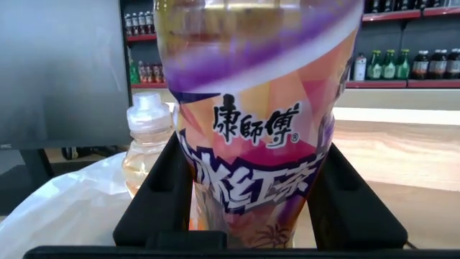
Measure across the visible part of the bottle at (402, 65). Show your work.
True size: about 18.8 cm
Endpoints: (402, 50), (402, 79)
Apparent size = 79 - 50 = 29 px
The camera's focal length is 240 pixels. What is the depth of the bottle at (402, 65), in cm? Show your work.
Distance = focal length * true size / apparent size = 240 * 18.8 / 29 = 155.6 cm
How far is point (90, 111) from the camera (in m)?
0.442
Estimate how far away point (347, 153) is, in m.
0.440
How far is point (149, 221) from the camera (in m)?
0.067
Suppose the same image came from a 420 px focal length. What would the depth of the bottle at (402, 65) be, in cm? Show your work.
Distance = focal length * true size / apparent size = 420 * 18.8 / 29 = 272.3 cm
